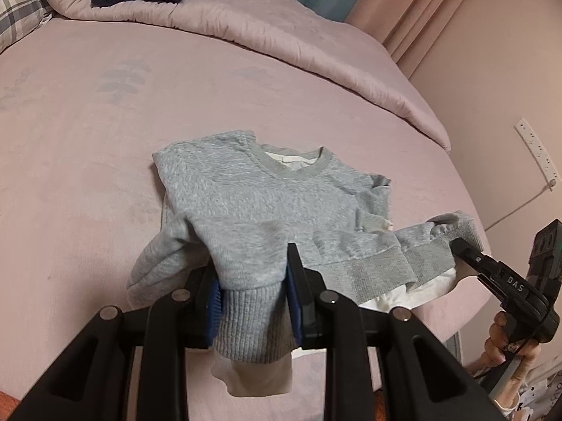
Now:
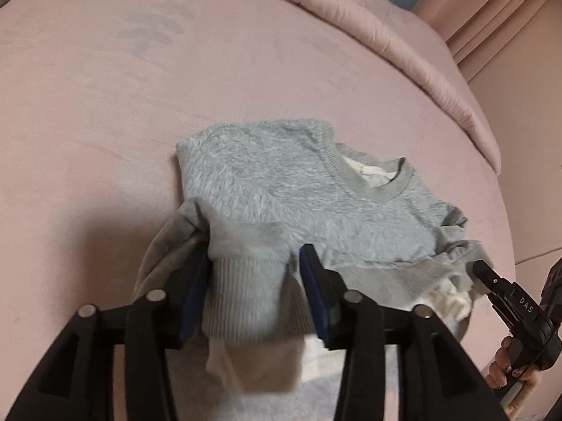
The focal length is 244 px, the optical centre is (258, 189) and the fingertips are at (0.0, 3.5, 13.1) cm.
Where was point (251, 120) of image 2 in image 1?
[196, 137]
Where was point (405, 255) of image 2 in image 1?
[330, 212]
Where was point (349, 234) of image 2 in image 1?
[273, 199]
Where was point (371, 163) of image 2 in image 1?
[291, 154]
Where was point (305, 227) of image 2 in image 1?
[237, 195]
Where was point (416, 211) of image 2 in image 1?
[338, 183]
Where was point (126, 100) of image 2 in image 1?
[113, 135]
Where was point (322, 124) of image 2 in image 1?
[246, 132]
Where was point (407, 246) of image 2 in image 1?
[331, 207]
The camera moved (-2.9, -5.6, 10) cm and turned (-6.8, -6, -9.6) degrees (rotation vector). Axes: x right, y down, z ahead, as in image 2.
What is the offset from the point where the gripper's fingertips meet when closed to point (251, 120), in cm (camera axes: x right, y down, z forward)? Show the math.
Match in image 1: (196, 137)
Lens distortion: too large to triangulate
Estimated depth ≈ 22.3 cm
Right of the camera ≈ -0.7 cm
Down from the camera ≈ -6.5 cm
Offset = (right, down, depth) − fingertips = (-0.7, -6.5, 22.3) − (0.0, 3.5, 13.1) = (-0.7, -10.0, 9.2) cm
Between the fingers? no
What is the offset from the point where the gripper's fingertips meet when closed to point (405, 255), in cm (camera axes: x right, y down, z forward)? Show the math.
Match in image 1: (330, 212)
Lens distortion: too large to triangulate
Estimated depth ≈ 22.0 cm
Right of the camera ≈ 15.8 cm
Down from the camera ≈ 7.1 cm
Offset = (right, down, depth) − fingertips = (15.8, 7.1, 22.0) − (0.0, 3.5, 13.1) = (15.8, 3.6, 8.9) cm
Between the fingers? no
